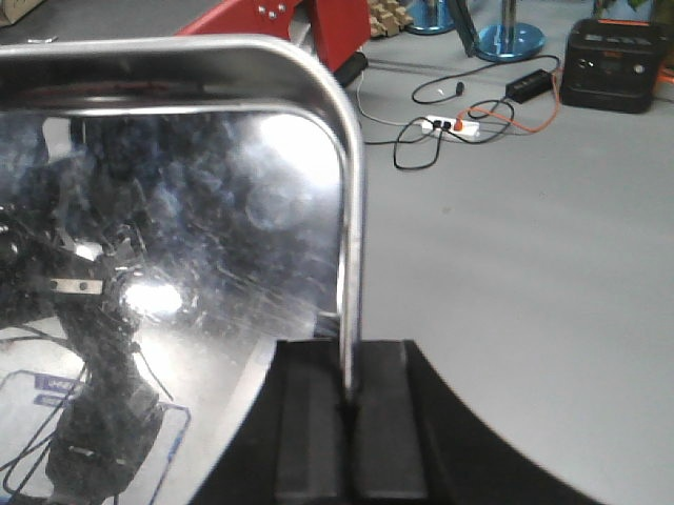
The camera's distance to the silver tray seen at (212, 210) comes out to 0.17 metres.
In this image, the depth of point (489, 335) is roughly 1.38 metres.
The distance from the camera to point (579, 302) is 1.37 metres.
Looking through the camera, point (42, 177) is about 0.19 metres away.
